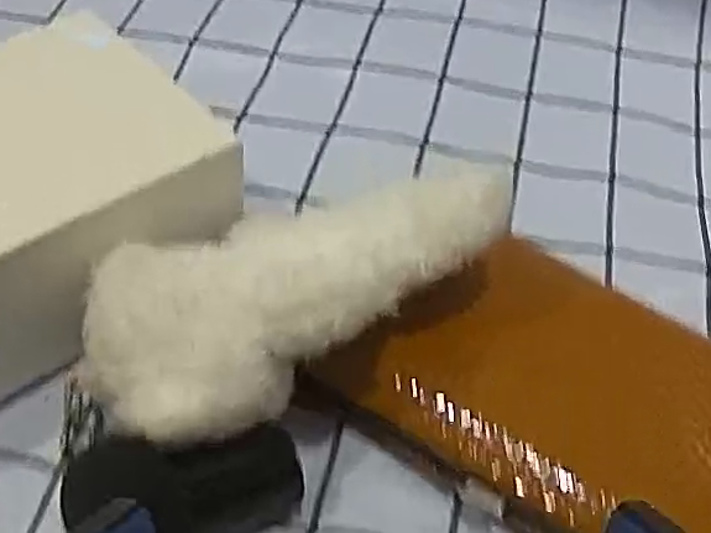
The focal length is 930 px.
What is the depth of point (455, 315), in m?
0.24
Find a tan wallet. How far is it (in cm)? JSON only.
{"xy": [545, 383], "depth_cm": 23.2}
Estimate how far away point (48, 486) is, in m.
0.23
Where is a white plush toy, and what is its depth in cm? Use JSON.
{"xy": [194, 339], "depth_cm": 20.5}
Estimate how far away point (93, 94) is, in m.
0.26
